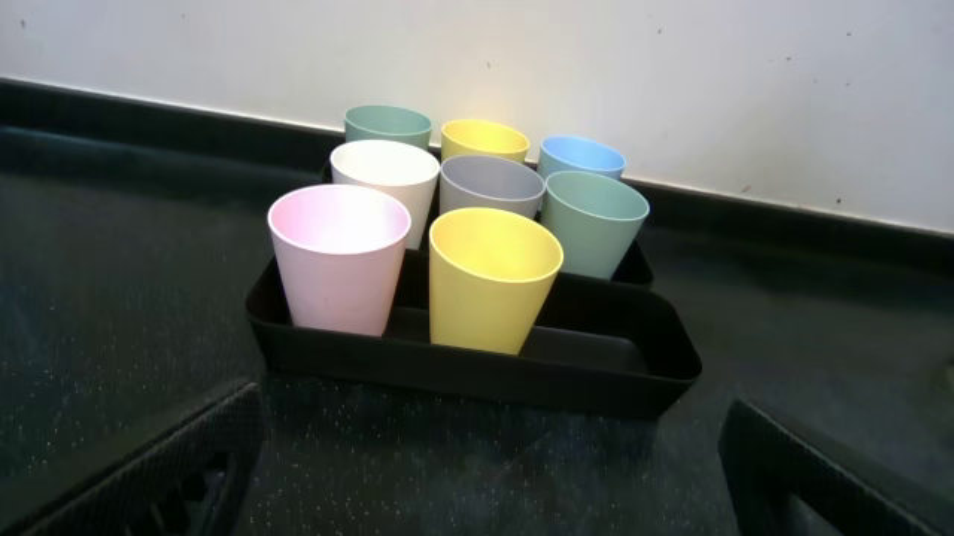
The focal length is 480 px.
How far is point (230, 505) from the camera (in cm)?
8.7
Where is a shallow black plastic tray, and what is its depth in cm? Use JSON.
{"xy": [620, 335], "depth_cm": 36.0}
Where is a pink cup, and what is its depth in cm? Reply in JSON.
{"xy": [339, 224], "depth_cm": 31.3}
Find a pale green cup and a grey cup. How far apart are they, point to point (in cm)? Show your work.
Pale green cup: at (588, 195), depth ~ 40.3 cm
Grey cup: at (485, 180), depth ~ 39.3 cm
Gap across the image ~ 8.7 cm
Depth gap = 40.3 - 39.3 = 1.0 cm
Distance = sqrt(gap across the image**2 + depth gap**2) = sqrt(8.7**2 + 1.0**2) = 8.8 cm
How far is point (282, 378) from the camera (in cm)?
28.4
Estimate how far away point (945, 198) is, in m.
0.538
